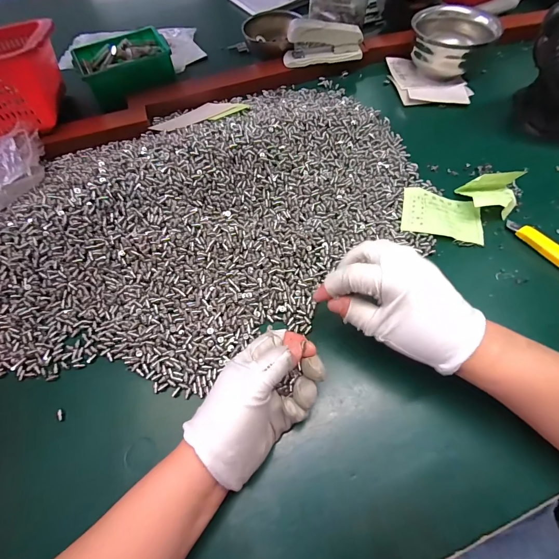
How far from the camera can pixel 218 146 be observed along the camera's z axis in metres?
0.380

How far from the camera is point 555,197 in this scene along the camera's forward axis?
380mm

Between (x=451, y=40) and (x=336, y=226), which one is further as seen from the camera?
(x=451, y=40)

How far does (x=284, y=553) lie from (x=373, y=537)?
0.217 ft

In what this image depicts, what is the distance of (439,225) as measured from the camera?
356 mm

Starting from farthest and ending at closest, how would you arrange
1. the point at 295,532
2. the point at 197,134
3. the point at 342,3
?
1. the point at 342,3
2. the point at 197,134
3. the point at 295,532

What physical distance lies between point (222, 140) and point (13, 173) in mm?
233

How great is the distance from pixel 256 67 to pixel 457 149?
1.230ft

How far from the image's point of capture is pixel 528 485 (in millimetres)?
236

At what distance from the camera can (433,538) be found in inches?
8.90

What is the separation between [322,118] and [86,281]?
363 mm

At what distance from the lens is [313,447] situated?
0.858 ft

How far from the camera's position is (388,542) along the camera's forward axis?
0.742 ft

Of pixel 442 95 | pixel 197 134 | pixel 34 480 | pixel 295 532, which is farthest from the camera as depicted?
pixel 442 95

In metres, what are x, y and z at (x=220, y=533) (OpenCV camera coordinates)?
(-0.043, 0.187, 0.228)

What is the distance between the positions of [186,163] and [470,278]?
345mm

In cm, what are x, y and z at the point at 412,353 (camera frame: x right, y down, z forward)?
(10.1, 5.6, 23.5)

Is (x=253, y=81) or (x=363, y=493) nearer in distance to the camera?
(x=363, y=493)

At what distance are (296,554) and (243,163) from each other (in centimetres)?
38.3

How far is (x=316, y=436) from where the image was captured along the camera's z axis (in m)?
0.265

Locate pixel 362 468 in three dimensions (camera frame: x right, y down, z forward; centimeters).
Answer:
(6.7, 15.3, 25.2)

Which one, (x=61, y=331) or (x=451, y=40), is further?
(x=451, y=40)

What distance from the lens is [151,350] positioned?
0.994 feet
